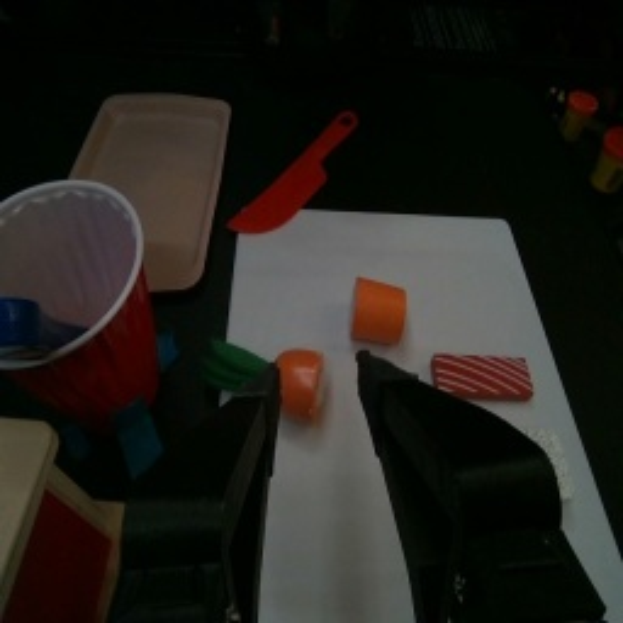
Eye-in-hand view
> Where in the image can you see the white rectangular board? (Use N/A if it's out of view.)
(485, 268)
